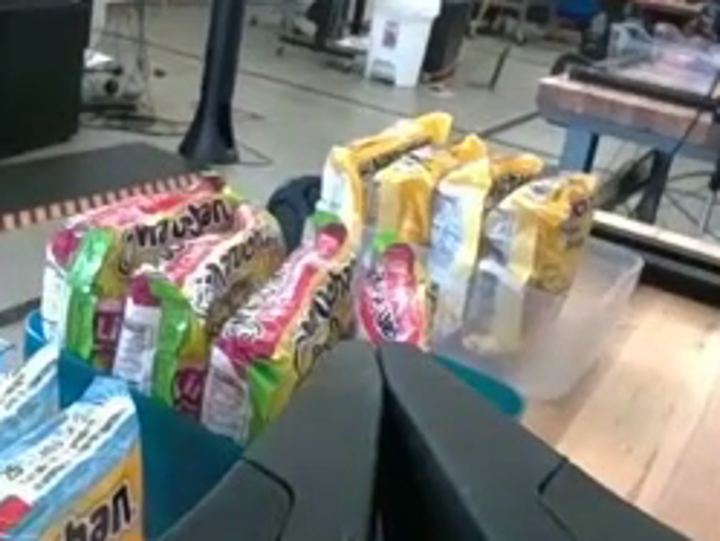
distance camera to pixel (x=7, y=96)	3500 millimeters
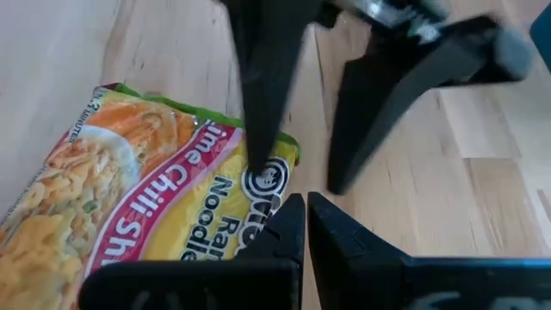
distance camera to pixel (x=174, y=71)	180 millimeters
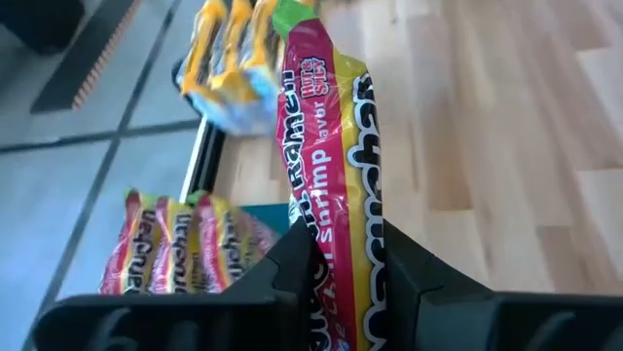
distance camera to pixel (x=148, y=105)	2012 millimeters
